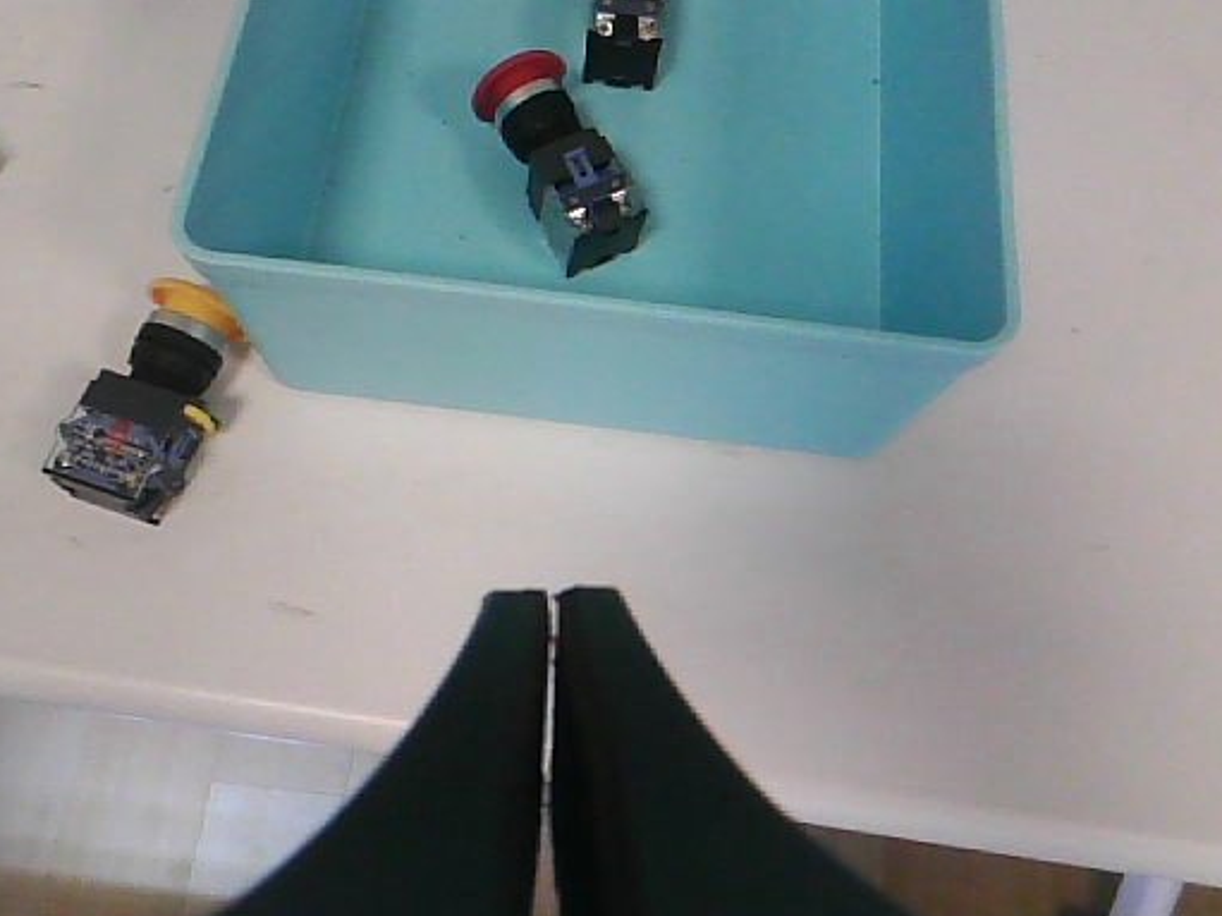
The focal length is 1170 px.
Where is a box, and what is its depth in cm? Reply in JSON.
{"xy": [819, 281], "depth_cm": 44.9}
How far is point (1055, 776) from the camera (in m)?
0.382
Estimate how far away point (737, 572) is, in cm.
40.7
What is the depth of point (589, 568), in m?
0.407
